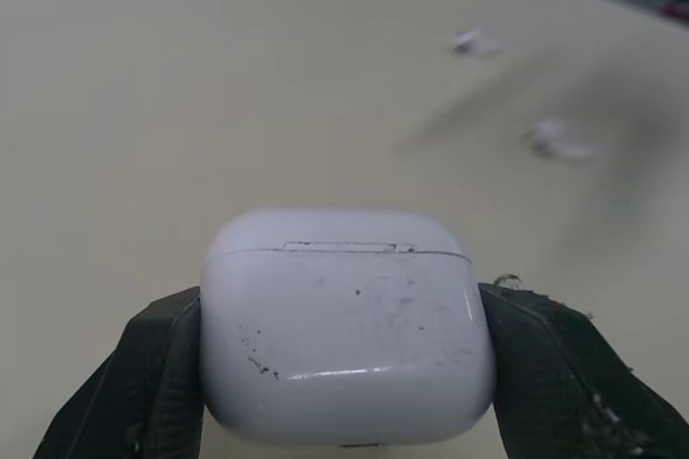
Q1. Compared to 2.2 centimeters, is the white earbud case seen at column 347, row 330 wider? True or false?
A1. true

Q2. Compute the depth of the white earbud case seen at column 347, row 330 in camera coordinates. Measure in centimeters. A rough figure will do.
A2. 8 centimeters

